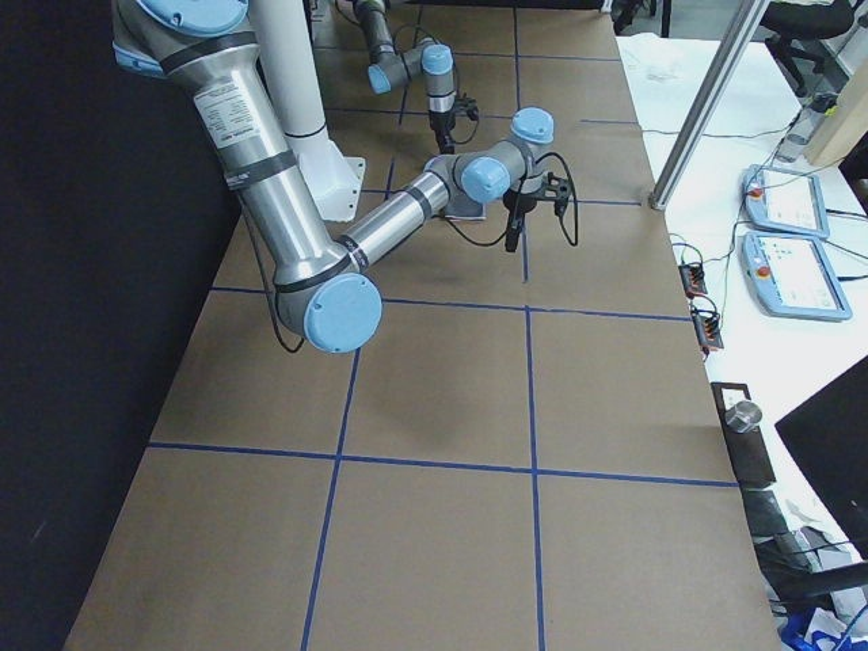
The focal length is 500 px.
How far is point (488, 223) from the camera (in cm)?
140.6
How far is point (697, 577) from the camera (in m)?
0.895
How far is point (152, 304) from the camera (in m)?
1.171
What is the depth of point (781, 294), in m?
1.351
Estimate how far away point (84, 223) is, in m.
0.906
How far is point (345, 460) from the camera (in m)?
1.019
